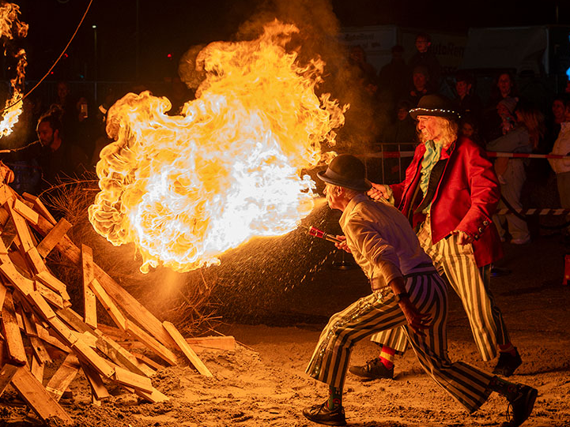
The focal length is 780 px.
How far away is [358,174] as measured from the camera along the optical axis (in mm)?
4771

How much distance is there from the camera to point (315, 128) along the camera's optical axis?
6.95m

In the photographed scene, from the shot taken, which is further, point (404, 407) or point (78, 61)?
point (78, 61)

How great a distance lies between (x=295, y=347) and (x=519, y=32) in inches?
442

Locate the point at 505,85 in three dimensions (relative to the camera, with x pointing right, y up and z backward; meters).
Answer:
(3.17, 1.84, -11.28)

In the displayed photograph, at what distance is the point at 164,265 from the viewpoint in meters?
6.18

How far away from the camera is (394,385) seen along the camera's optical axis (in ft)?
18.8

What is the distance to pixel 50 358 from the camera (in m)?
5.86

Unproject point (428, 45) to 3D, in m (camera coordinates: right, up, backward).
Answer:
(2.12, 2.49, -11.60)

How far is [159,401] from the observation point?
204 inches

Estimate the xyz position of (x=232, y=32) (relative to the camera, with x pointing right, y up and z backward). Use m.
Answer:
(-1.26, 4.39, -19.07)

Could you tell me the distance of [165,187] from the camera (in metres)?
5.90

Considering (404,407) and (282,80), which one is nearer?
(404,407)

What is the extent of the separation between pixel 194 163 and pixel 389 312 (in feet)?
6.89

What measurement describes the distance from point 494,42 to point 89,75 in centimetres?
988

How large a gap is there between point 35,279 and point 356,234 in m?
2.38

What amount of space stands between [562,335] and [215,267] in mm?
3152

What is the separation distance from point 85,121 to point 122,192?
25.2ft

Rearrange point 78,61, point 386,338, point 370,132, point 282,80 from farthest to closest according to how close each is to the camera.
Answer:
point 78,61 > point 370,132 > point 282,80 > point 386,338

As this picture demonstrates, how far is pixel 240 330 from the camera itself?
736 cm

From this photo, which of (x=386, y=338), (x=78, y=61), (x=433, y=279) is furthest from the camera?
(x=78, y=61)

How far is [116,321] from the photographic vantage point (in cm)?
598
